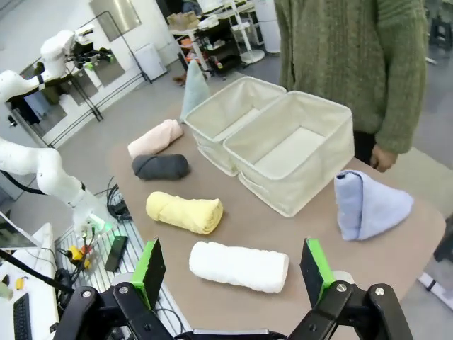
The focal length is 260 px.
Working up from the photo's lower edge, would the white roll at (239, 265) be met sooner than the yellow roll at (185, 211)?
yes
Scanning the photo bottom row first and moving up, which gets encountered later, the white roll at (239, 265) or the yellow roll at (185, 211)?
the yellow roll
